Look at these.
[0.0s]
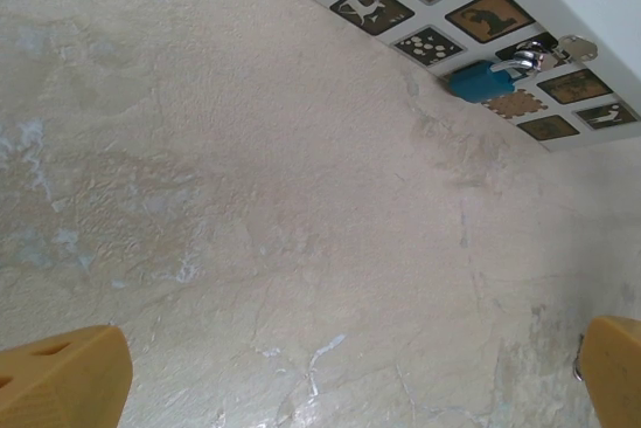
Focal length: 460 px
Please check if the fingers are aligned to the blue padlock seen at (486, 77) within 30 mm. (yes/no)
no

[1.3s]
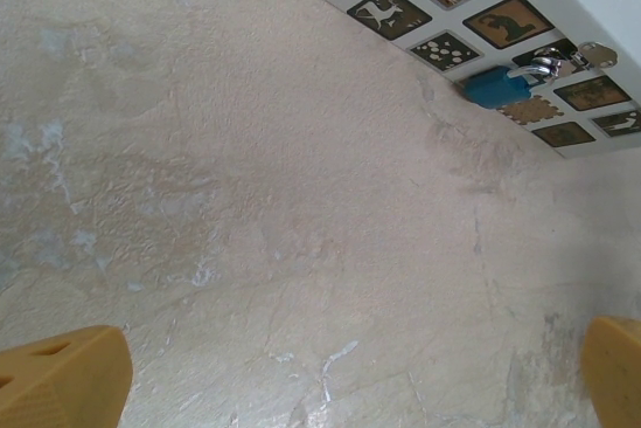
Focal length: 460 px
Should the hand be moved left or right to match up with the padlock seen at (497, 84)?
right

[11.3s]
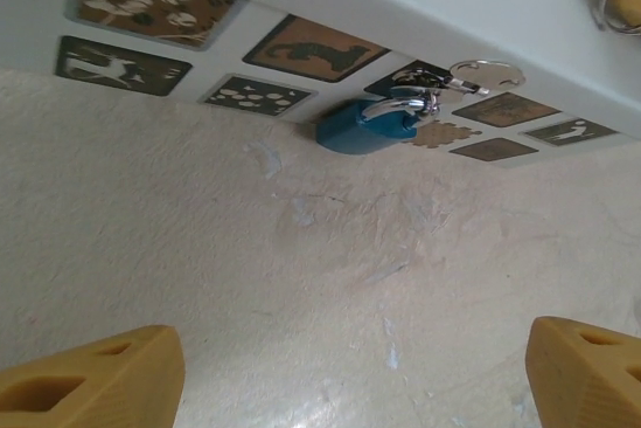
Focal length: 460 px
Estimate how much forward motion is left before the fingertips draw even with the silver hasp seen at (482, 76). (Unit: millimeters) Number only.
45

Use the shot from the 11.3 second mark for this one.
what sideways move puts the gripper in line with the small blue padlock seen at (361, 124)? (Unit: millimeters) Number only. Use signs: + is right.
+3

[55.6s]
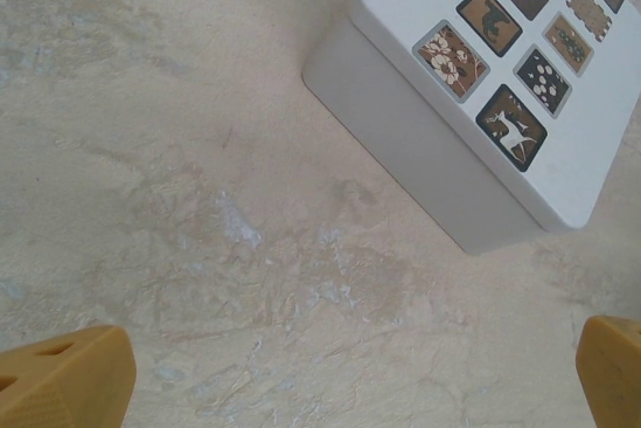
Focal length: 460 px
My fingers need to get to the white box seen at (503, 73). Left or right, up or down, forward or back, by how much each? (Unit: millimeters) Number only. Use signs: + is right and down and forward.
(+87, -11, +188)

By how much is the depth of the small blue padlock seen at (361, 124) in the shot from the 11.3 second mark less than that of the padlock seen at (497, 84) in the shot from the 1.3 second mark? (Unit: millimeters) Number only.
86

